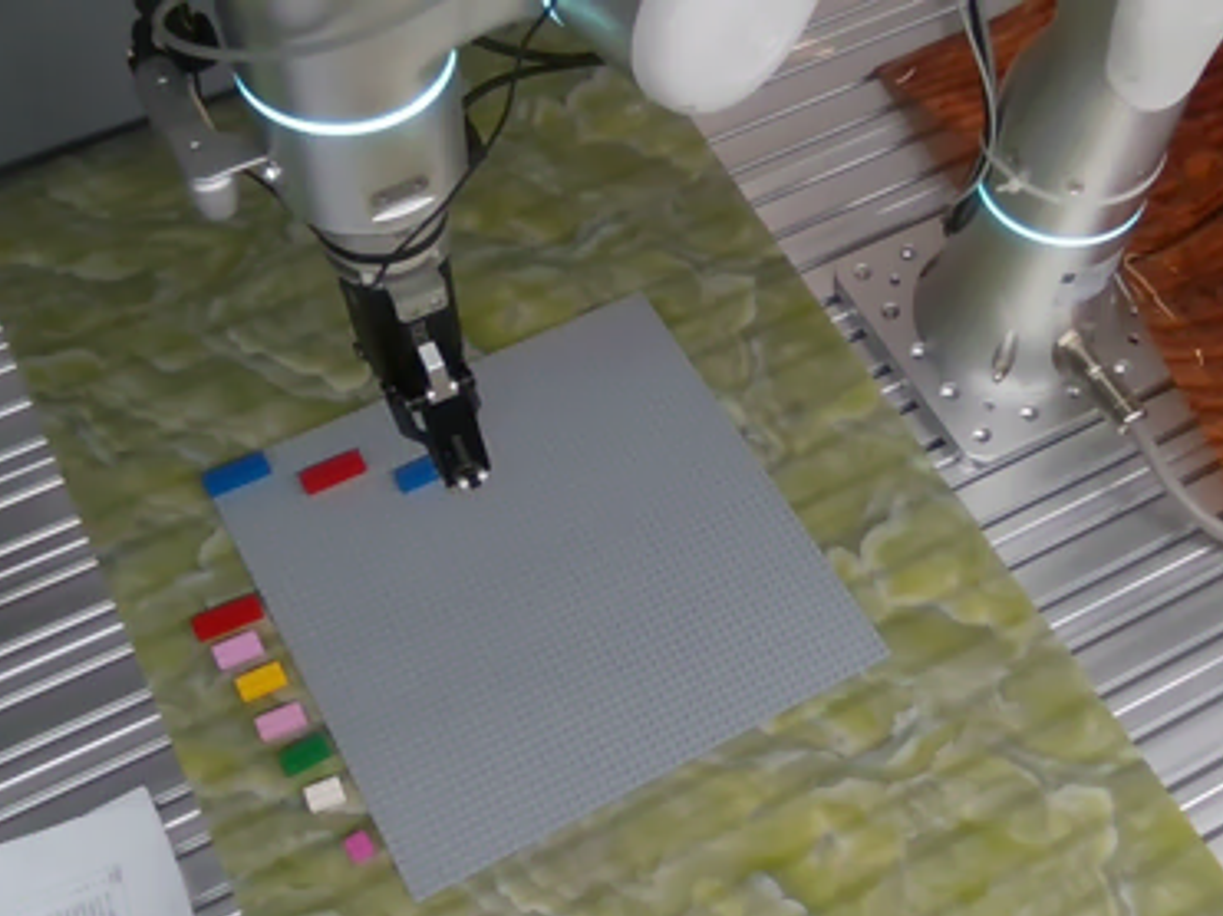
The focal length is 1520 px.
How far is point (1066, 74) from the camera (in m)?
0.968
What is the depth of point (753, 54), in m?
0.649
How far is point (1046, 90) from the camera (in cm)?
98.9
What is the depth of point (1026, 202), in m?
1.063
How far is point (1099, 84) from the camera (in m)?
0.956
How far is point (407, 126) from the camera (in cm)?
69.6
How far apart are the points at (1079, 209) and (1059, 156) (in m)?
0.049
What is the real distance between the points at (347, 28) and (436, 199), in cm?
12.2
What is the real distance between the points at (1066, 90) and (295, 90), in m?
0.530
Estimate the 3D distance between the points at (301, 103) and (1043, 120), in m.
0.535
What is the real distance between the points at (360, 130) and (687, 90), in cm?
15.3
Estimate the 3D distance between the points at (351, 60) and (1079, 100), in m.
0.520
